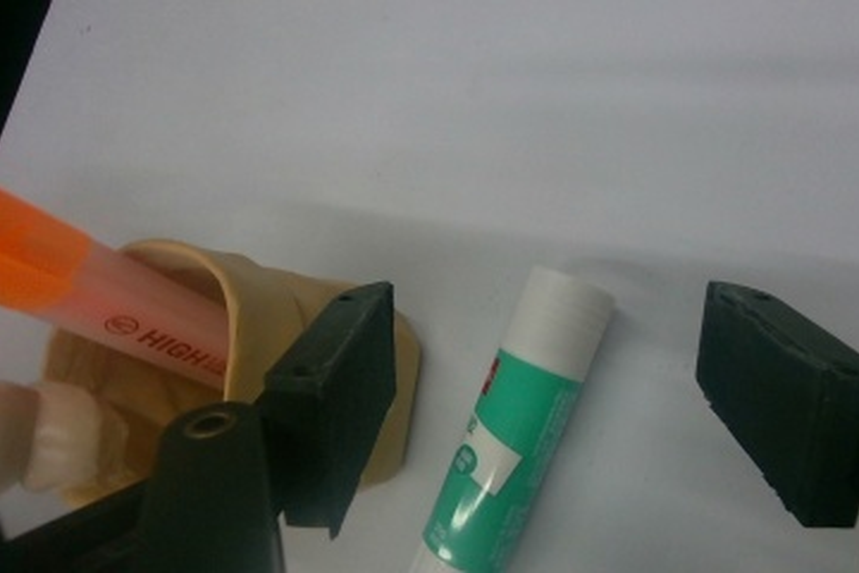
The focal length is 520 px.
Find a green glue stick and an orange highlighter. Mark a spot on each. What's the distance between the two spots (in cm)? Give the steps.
Green glue stick: at (566, 309), depth ≈ 13.5 cm
Orange highlighter: at (70, 280), depth ≈ 11.9 cm
Gap in the image plane ≈ 11.7 cm
Depth gap = 13.5 - 11.9 = 1.6 cm
Straight-line distance = √(gap in the image plane² + depth gap²) = √(11.7² + 1.6²) = 11.8 cm
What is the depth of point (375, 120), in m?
0.21
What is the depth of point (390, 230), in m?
0.20
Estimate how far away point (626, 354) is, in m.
0.15
